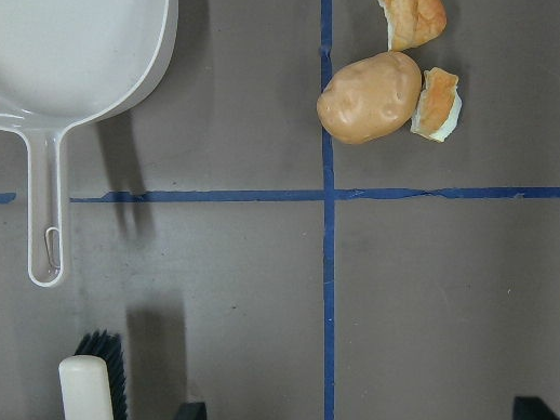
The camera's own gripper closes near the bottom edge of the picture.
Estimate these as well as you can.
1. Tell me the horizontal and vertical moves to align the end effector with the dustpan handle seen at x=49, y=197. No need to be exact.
left by 23 cm and up by 6 cm
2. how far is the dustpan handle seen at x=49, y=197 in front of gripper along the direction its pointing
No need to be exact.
25 cm
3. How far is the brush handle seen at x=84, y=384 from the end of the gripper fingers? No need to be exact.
37 cm
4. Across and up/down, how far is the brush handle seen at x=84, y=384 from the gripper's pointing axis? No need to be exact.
left by 22 cm and down by 11 cm
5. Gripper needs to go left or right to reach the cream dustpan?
left
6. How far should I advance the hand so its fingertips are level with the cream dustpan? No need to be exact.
33 cm
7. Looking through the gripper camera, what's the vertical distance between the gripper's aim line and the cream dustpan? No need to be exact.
up by 19 cm
